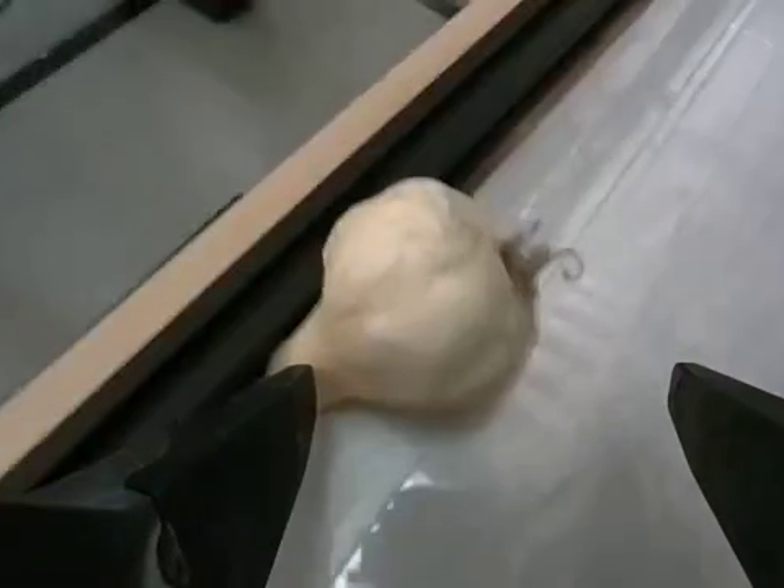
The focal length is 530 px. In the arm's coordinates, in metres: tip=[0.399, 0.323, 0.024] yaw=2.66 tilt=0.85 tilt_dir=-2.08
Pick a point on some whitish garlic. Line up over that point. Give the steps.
Whitish garlic: at (414, 302)
Spot straight below the gripper: (493, 392)
Offset right in the picture: about -0.016 m
Offset up in the picture: about 0.006 m
Picture right, in the arm's axes = (cos(yaw), sin(yaw)) = (cos(2.66), sin(2.66)) = (-0.886, 0.463)
Picture up, in the arm's axes = (-sin(yaw), cos(yaw)) = (-0.463, -0.886)
Move = offset right * picture right + offset up * picture up = -0.016 * (-0.886, 0.463) + 0.006 * (-0.463, -0.886) = (0.011, -0.013) m
Goal = tip + move = (0.399, 0.323) + (0.011, -0.013) = (0.410, 0.310) m
Distance to move = sqrt(0.011^2 + (-0.013)^2) = 0.017 m
Lined up already (within 0.02 m)? 0.017 < 0.02, so yes
